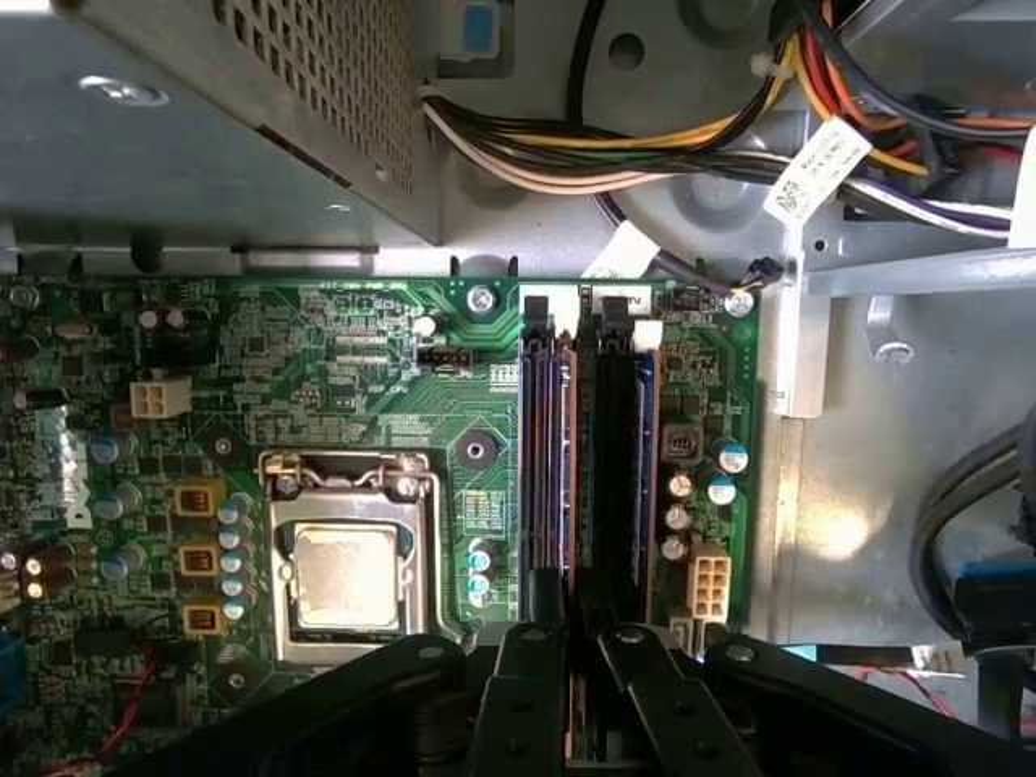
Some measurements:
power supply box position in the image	(211,114)
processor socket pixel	(345,578)
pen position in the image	not found
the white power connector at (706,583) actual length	2.1 cm
